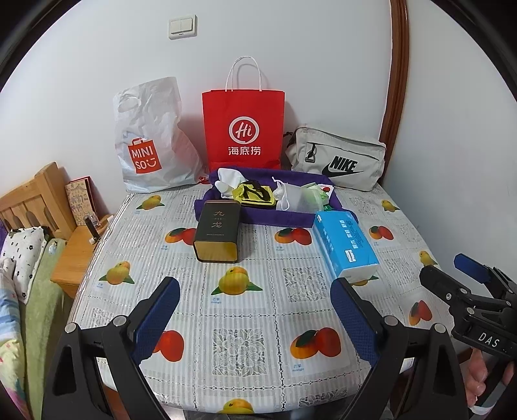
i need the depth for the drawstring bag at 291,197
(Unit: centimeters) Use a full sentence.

The drawstring bag at 291,197 appears at a camera distance of 46.9 centimeters.

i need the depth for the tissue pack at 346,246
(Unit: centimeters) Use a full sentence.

The tissue pack at 346,246 appears at a camera distance of 33.8 centimeters.

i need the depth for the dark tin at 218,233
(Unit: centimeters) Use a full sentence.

The dark tin at 218,233 appears at a camera distance of 34.7 centimeters.

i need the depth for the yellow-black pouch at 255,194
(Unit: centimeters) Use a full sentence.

The yellow-black pouch at 255,194 appears at a camera distance of 48.5 centimeters.

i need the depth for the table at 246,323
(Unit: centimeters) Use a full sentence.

The table at 246,323 appears at a camera distance of 28.5 centimeters.

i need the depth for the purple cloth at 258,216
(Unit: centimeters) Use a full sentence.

The purple cloth at 258,216 appears at a camera distance of 44.8 centimeters.

